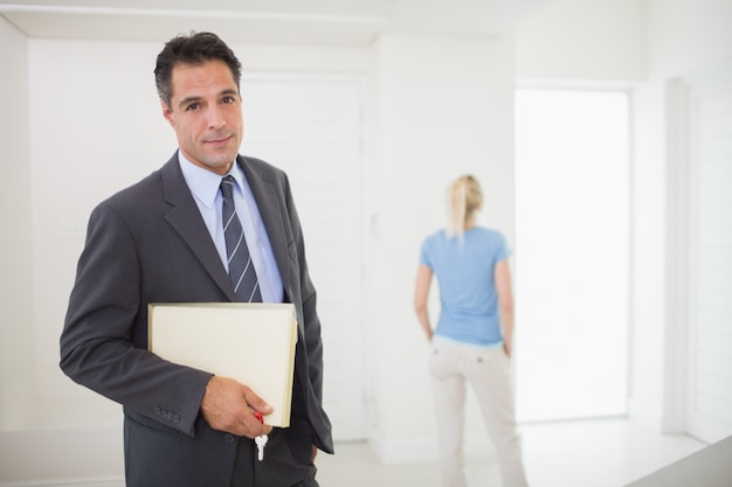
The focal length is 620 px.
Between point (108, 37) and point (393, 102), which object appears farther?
point (393, 102)

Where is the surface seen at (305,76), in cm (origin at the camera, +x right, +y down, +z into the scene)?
(-31, -86, 318)

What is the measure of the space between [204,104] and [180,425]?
58 cm

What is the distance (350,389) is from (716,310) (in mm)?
1993

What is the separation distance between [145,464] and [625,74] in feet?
11.4

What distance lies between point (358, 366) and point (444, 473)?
928mm

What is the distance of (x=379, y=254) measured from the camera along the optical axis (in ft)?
10.8

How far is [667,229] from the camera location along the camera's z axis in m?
3.54

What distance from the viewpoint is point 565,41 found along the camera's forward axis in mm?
3574

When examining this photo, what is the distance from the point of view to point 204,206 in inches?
46.7

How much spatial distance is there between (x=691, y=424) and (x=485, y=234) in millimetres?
2007

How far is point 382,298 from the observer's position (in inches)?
129

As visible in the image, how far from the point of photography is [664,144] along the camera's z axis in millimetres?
3518

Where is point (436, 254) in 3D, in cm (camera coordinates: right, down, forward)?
(29, 4, 251)

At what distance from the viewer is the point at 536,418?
362 cm

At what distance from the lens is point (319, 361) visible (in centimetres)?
136

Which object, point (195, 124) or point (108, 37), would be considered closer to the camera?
point (195, 124)

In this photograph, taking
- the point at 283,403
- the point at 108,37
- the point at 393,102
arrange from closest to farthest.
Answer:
the point at 283,403 → the point at 108,37 → the point at 393,102

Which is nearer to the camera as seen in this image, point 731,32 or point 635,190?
point 731,32

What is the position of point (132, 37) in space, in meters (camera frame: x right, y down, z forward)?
(-1.05, -0.93, 2.78)

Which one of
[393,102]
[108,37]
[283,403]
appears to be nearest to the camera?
[283,403]

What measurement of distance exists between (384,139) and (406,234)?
512mm

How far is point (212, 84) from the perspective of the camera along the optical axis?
115 centimetres
